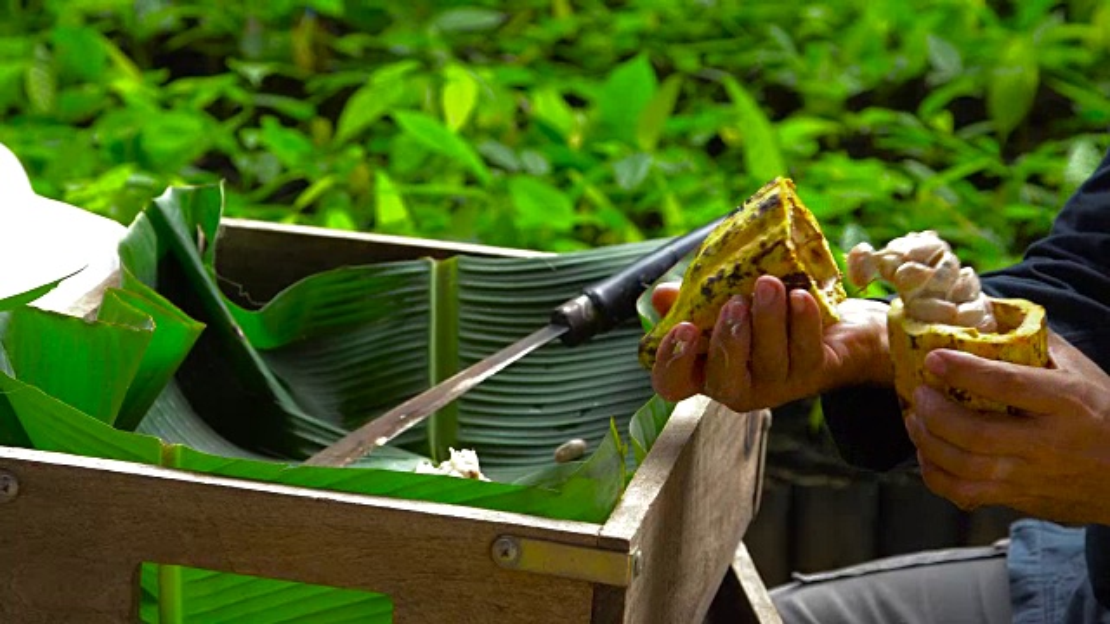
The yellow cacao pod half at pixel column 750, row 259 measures 0.09 m across.
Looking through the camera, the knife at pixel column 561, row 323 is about 1.93 m away.
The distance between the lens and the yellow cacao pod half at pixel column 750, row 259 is 1.63 m.
